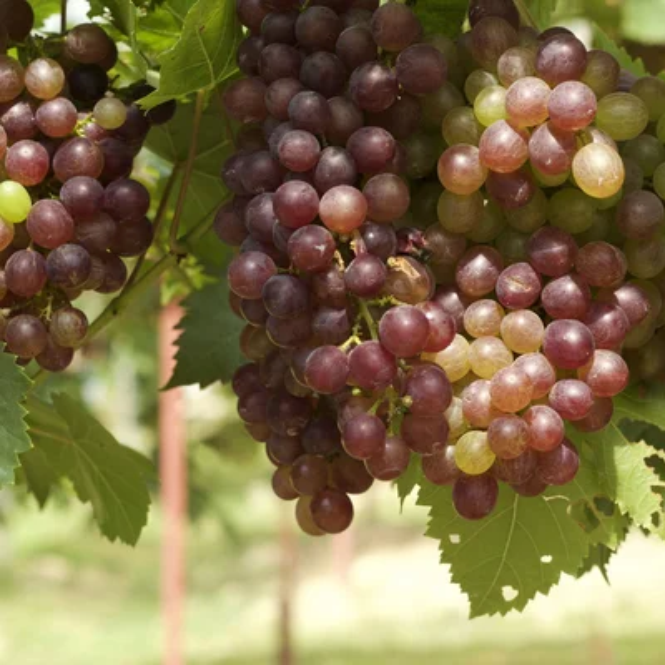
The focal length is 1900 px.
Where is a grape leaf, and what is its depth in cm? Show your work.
Pixel: (507, 546)
Endpoints: (426, 534), (589, 547)
Size in pixels = √((589 - 426)² + (547 - 534)²) = 164 px
Physical size ≈ 7.3 cm
Distance from the camera = focal length · physical size / size in pixels = 1900 · 7.3 / 164 = 84.6 cm
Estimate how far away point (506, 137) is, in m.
0.756
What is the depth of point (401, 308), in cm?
74.1
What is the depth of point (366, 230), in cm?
75.3
